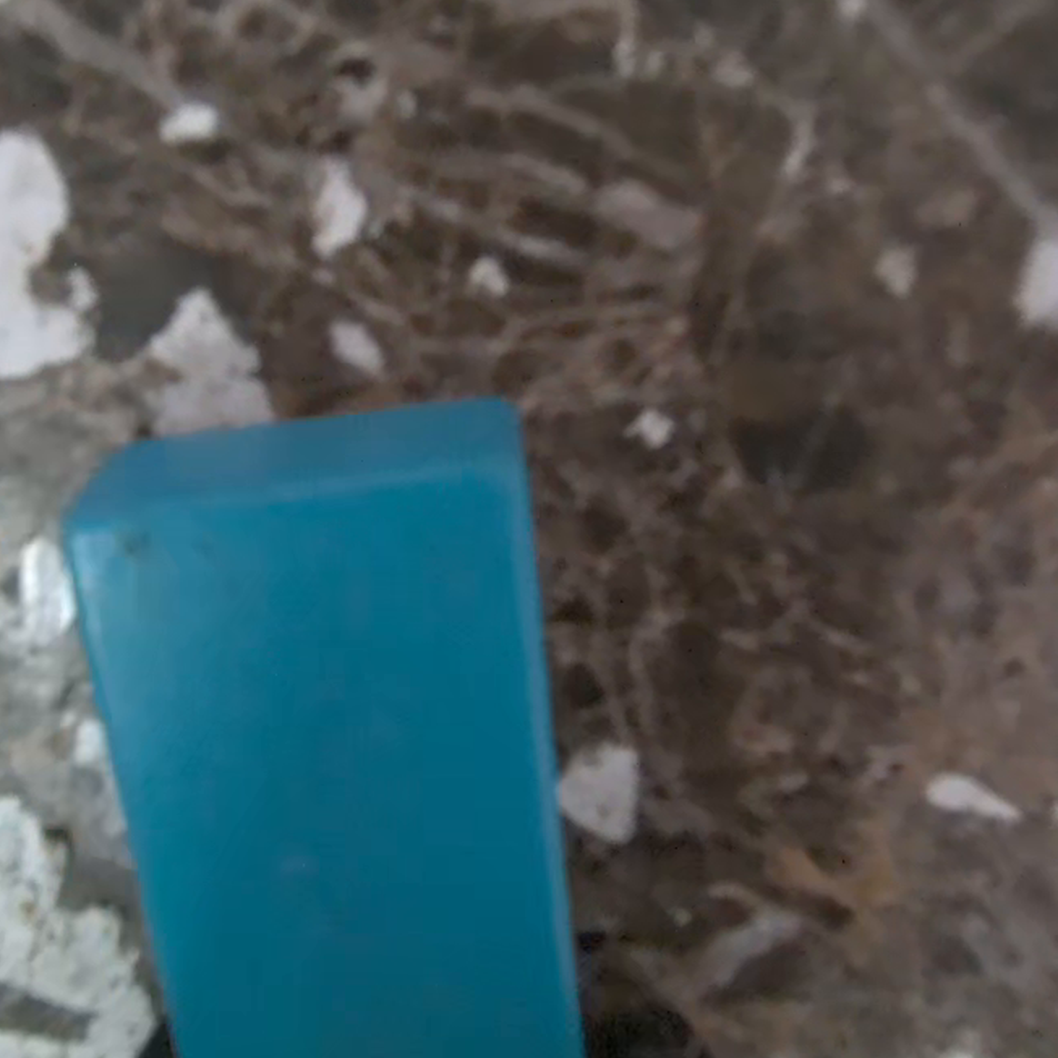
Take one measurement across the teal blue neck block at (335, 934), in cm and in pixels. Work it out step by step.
Actual size ~ 2.9 cm
Opposite edges: (155, 954), (567, 909)
Size in the image = sqrt((567 - 155)**2 + (954 - 909)**2) = 414 px
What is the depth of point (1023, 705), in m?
0.085
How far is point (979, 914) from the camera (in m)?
0.091
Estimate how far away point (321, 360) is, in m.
0.079
